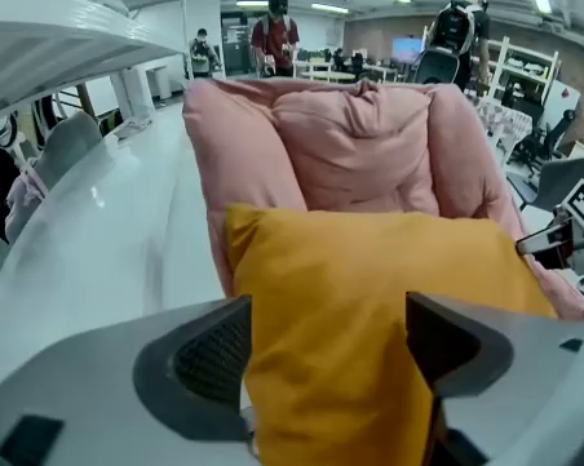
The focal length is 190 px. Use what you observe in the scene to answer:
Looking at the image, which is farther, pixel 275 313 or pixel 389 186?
pixel 389 186

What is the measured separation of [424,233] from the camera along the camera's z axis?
14.8cm

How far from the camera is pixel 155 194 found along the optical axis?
456 mm

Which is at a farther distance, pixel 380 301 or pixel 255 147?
pixel 255 147

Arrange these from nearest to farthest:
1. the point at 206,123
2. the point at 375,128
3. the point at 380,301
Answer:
1. the point at 380,301
2. the point at 206,123
3. the point at 375,128

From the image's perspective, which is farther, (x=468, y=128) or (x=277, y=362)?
(x=468, y=128)

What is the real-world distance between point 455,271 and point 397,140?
296mm

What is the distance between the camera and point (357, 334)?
0.109 metres

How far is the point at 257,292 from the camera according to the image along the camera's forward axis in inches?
5.61

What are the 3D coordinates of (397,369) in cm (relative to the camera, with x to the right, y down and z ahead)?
(5.9, 8.7, 9.9)

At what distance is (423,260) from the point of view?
0.431 feet

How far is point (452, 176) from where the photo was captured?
0.352m

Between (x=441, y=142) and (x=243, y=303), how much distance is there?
1.675 ft

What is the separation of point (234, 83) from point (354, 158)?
0.223m

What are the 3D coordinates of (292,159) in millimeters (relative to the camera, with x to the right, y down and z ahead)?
(-1, -113, 289)

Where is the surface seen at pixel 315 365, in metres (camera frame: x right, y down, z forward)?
(0.011, 0.079, 0.107)

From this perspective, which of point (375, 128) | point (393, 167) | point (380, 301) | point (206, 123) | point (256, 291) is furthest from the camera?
point (393, 167)

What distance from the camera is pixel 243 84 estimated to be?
0.779 ft

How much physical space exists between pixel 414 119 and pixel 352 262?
0.371 m

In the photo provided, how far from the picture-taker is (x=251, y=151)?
0.716ft

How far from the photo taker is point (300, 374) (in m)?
0.108

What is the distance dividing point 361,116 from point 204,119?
23.9 cm

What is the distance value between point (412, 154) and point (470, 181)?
0.171m
